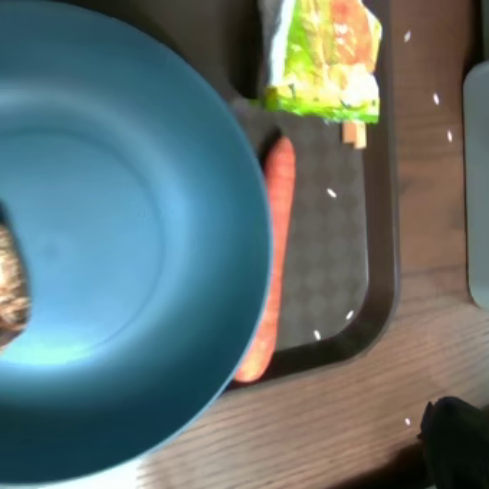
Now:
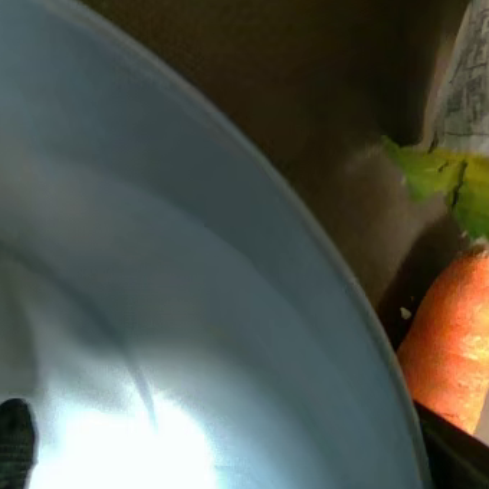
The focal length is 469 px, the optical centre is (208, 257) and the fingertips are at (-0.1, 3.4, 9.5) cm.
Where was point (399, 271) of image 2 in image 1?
[258, 148]
